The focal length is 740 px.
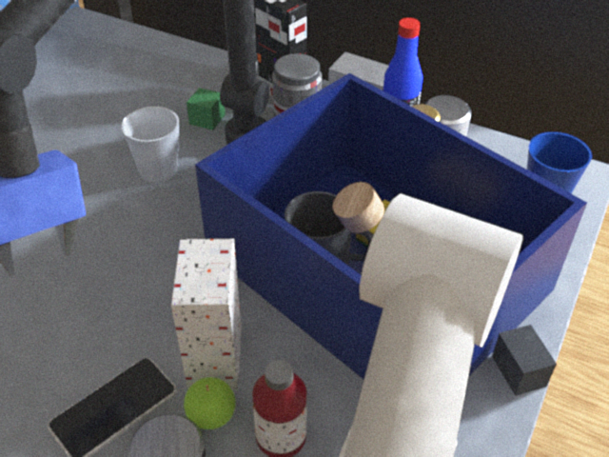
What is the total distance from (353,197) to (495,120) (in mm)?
662

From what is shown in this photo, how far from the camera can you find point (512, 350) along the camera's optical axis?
908 millimetres

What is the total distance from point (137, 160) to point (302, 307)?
1.289 ft

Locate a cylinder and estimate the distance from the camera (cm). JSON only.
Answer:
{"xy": [358, 208], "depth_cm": 95.1}

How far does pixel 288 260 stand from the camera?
0.92m

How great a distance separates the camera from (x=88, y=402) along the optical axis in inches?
35.53

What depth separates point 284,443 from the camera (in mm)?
834

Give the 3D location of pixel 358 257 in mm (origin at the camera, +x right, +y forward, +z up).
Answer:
(76, 1042, -41)

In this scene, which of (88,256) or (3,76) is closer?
(3,76)

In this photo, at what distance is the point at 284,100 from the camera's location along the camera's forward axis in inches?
47.78

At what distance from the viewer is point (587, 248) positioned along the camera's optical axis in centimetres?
109.9

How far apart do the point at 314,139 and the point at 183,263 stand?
0.36 m

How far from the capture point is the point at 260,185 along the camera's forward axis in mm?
1079

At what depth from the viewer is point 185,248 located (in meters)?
0.86

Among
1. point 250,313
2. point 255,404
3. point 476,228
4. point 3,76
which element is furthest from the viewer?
point 250,313

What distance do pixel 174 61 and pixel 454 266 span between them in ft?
3.42

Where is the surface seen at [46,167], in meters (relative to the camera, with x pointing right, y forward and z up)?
(-0.272, 0.779, 0.065)

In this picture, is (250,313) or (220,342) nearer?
(220,342)
